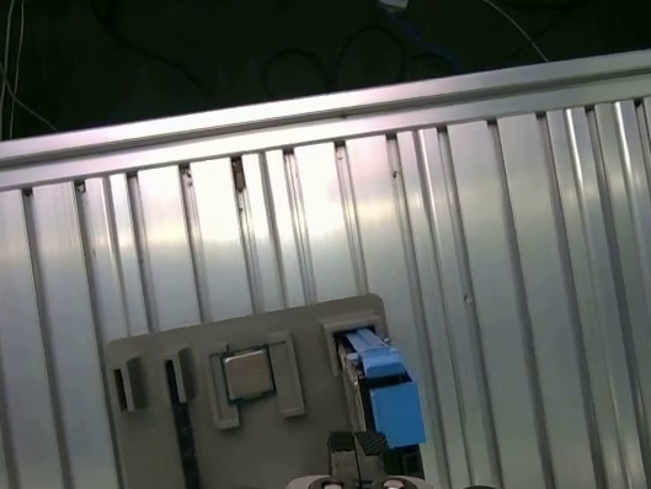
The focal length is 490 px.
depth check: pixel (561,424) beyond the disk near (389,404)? yes
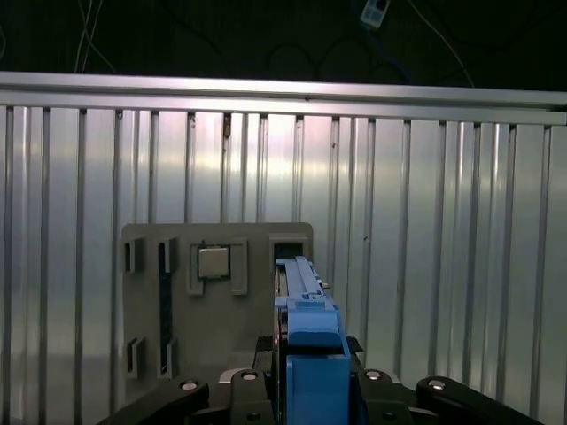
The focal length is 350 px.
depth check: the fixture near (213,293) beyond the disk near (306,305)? yes
